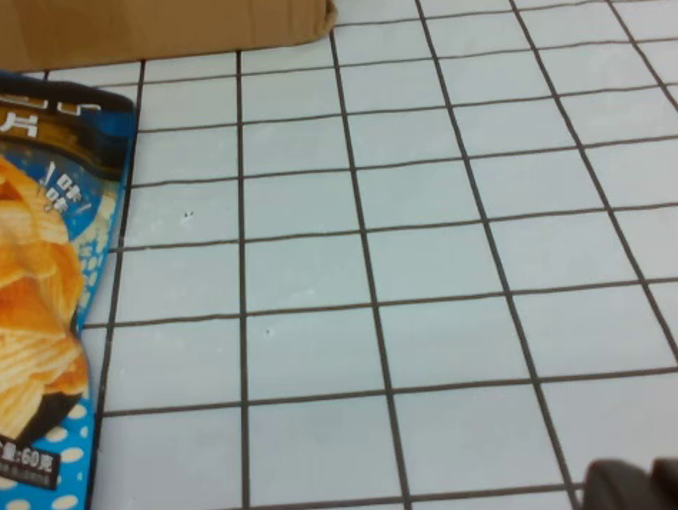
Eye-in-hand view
* **sensor-to-spot at pixel (417, 307) distance (meters):** 0.31
* **measured depth of the spot at pixel (323, 60) (meters):** 0.43
* **the spot at pixel (223, 262)/the spot at pixel (350, 400) farther from lens:** spot at pixel (223, 262)
* **the spot at pixel (461, 302) range from camera (meters):** 0.31
* **camera-to-spot at pixel (294, 239) distance (meters):** 0.34
* **the spot at pixel (598, 232) camera range (meters):** 0.34
